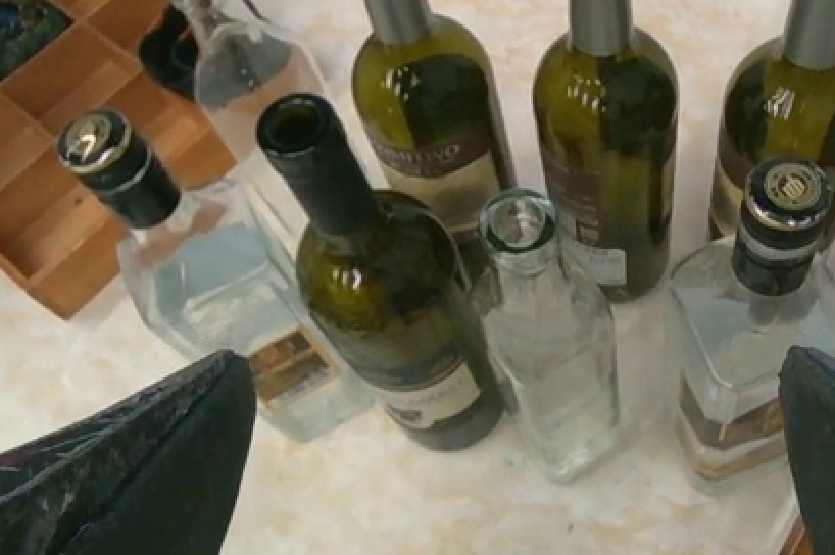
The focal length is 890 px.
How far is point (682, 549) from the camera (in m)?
0.51
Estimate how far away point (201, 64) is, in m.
0.45
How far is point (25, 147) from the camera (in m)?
0.69
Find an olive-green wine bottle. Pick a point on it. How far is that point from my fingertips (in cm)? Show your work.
Where the fingertips would meet: pixel (516, 369), depth ≈ 14.9 cm
Olive-green wine bottle: pixel (607, 78), depth ≈ 41.3 cm
Forward = object depth - fingertip depth = 41.3 - 14.9 = 26.4 cm
Right of the fingertips ≈ 3.6 cm
Down from the fingertips ≈ -9.9 cm
Distance = √(forward² + right² + down²) = √(26.4² + 3.6² + (-9.9)²) = 28.4 cm
